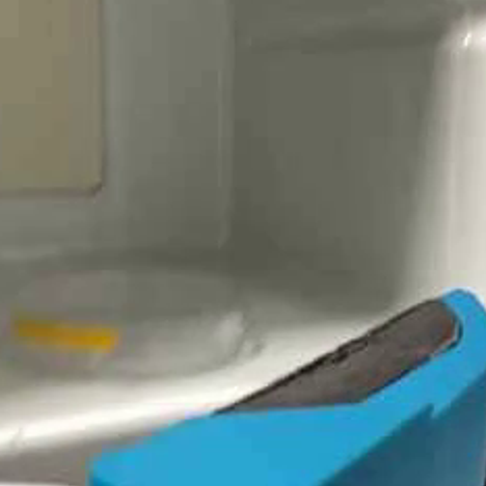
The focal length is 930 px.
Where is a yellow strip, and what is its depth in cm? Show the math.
Pixel: (32, 329)
Endpoints: (12, 329), (117, 341)
Size in pixels = sqrt((117 - 12)^2 + (341 - 329)^2) = 106 px
Real size: about 3.8 cm
Depth = focal length * real size / size in pixels = 930 * 3.8 / 106 = 33.3 cm
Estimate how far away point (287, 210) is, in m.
0.511
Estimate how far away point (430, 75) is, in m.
0.394
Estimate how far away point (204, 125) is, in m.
0.554
